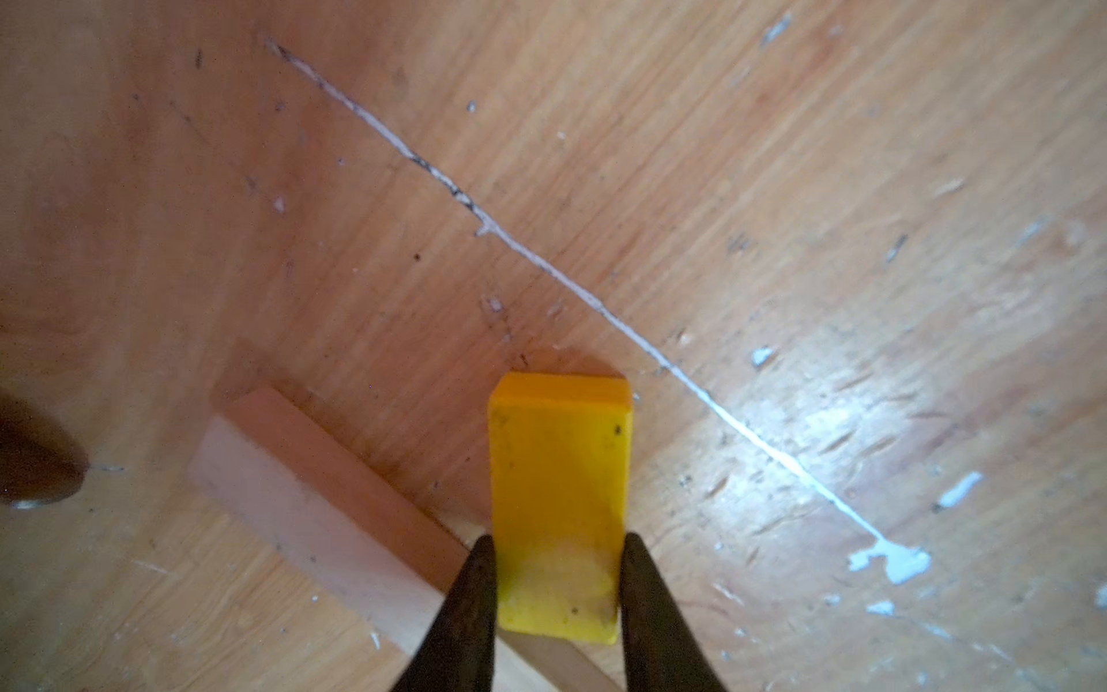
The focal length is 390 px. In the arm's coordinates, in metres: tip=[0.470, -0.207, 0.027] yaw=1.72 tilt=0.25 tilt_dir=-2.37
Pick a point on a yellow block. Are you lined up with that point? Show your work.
Yellow block: pixel (559, 419)
Going straight down, the gripper lands at: (560, 553)
Offset right in the picture ≈ 0.002 m
Offset up in the picture ≈ 0.039 m
Picture right, in the arm's axes = (cos(yaw), sin(yaw)) = (cos(1.72), sin(1.72)) = (-0.149, 0.989)
Picture up, in the arm's axes = (-sin(yaw), cos(yaw)) = (-0.989, -0.149)
Move = offset right · picture right + offset up · picture up = 0.002 · (-0.149, 0.989) + 0.039 · (-0.989, -0.149) = (-0.039, -0.004) m
Target = tip + move = (0.470, -0.207) + (-0.039, -0.004) = (0.431, -0.211) m
Distance to move = √((-0.039)² + (-0.004)²) = 0.039 m
Lined up (within 0.02 m)? 0.039 ≥ 0.02, so no
